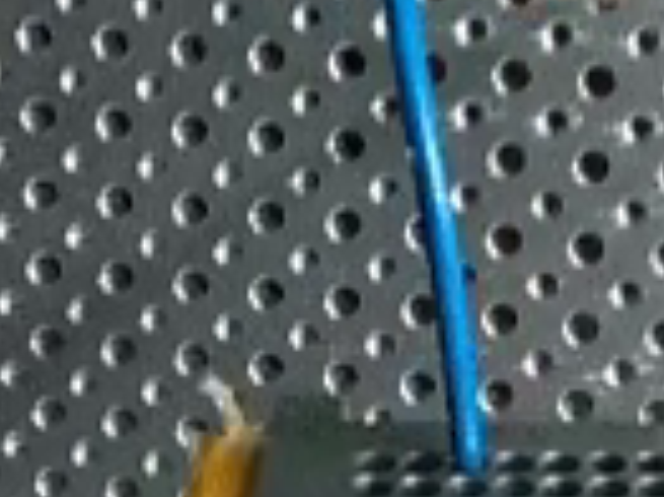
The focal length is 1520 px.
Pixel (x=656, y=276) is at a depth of 35.2 centimetres.
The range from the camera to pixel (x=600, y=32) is 34.2 centimetres.
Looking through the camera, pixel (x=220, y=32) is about 37.1 centimetres away.
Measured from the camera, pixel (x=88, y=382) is 41.0 centimetres away.
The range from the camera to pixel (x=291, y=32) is 36.5 centimetres.
